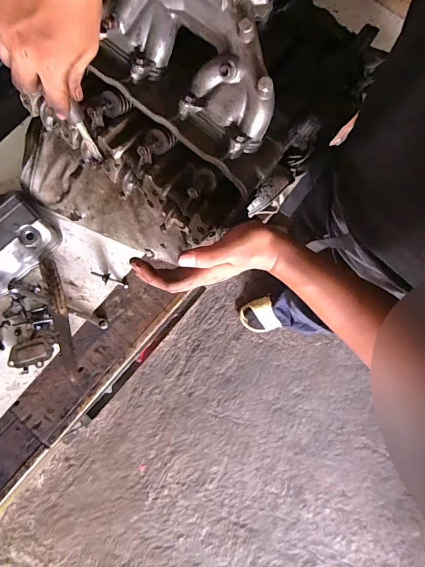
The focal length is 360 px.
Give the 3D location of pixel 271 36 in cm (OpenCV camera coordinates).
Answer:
(8.6, -36.6, 47.7)

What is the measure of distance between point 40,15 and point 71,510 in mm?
1396

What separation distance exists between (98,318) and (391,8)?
2.843ft

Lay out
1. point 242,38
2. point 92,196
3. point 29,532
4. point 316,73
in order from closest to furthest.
1. point 242,38
2. point 316,73
3. point 92,196
4. point 29,532

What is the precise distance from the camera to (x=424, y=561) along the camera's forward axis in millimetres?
1340

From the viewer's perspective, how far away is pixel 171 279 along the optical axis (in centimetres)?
36.1

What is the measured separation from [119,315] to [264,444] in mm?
883

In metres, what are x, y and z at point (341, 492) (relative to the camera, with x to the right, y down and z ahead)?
(0.414, 0.657, 1.352)

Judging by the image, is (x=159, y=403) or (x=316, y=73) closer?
(x=316, y=73)

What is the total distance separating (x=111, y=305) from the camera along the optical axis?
65.7 centimetres

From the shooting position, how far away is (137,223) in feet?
2.033

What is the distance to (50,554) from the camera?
4.063ft

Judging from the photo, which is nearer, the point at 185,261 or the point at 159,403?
the point at 185,261

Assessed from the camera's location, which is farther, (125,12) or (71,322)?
(71,322)

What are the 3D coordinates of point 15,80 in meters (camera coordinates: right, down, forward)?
(-0.173, -0.180, 0.279)

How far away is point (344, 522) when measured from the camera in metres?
1.343

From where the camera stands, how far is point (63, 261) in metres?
0.646

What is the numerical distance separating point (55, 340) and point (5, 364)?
3.65 inches

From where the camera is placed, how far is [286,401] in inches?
52.89

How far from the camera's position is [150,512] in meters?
1.281

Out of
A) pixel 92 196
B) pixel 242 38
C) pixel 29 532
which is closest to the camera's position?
pixel 242 38

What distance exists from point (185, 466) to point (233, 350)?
1.319 ft

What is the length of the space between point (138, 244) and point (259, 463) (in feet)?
3.246
